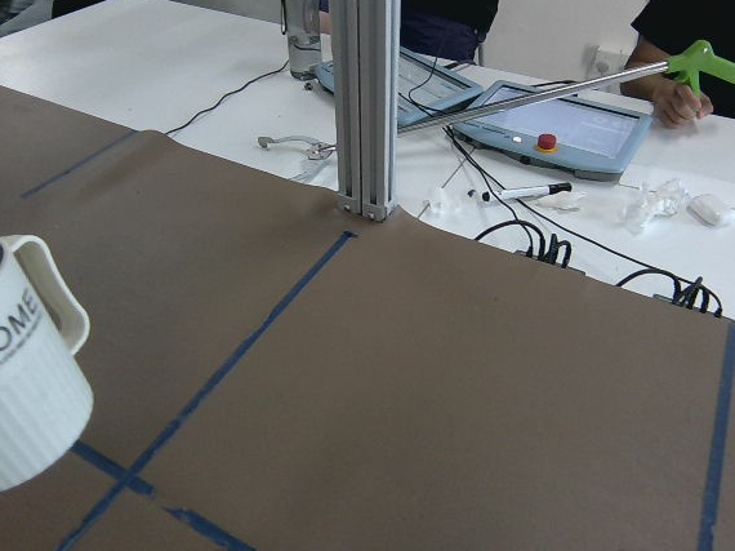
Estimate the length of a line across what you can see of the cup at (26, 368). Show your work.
Real size ≈ 12.2 cm
Edge pixels: (26, 235), (26, 479)
Size in pixels = 479 - 235 = 244 px
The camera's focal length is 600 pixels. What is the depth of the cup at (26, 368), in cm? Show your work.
Depth = focal length × real size / size in pixels = 600 × 12.2 / 244 = 30.0 cm
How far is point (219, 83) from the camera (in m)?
1.241
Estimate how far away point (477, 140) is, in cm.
100.9
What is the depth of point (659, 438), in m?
0.484
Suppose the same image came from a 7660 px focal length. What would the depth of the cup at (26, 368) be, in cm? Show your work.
Depth = focal length × real size / size in pixels = 7660 × 12.2 / 244 = 383.0 cm
